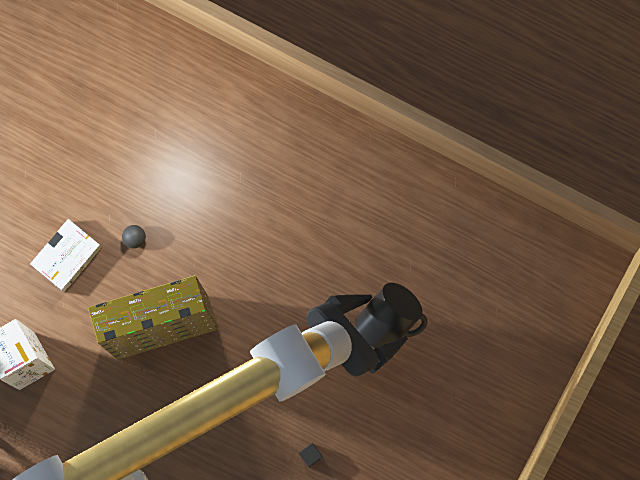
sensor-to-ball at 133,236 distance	4.14 metres
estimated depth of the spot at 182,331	4.04 metres
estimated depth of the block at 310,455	4.09 metres
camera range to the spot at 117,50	4.23 metres
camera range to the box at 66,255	4.14 metres
